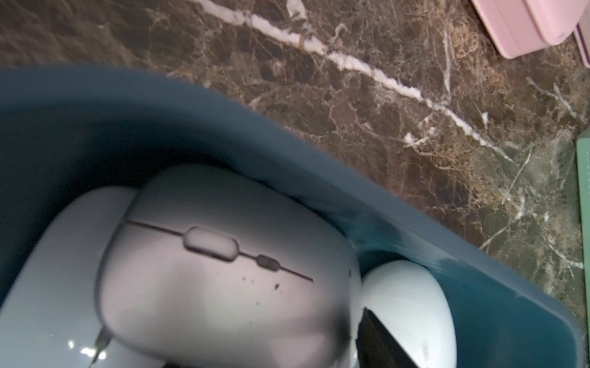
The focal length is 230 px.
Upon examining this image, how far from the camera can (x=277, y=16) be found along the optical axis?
0.106 metres

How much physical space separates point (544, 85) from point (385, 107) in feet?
0.512

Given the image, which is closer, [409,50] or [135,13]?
[135,13]

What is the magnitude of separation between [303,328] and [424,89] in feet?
0.458

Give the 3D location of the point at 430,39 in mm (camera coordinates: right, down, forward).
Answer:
(79, -79, 139)

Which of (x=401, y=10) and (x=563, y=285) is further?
(x=563, y=285)

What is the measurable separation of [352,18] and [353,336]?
0.136 m

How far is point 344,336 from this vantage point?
80 millimetres

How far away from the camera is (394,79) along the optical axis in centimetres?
13.2

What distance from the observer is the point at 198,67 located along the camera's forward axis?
96 millimetres

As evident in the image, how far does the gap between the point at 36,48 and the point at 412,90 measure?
167 mm

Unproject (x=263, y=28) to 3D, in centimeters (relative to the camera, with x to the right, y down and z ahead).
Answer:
(-1.4, -6.4, 10.4)

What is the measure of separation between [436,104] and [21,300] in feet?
0.653

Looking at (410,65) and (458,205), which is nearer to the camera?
(410,65)

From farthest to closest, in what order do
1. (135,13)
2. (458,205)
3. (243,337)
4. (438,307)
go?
(458,205) > (438,307) > (135,13) > (243,337)

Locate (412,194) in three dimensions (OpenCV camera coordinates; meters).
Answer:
(0.073, 0.007, 0.146)

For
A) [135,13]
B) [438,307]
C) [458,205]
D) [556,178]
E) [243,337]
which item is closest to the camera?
[243,337]

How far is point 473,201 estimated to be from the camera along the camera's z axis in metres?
0.168

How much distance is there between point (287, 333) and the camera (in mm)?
69

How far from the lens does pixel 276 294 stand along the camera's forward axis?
2.72 inches

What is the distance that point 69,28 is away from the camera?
0.080 m

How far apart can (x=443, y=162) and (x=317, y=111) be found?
9.5 cm

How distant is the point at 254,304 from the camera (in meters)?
0.066
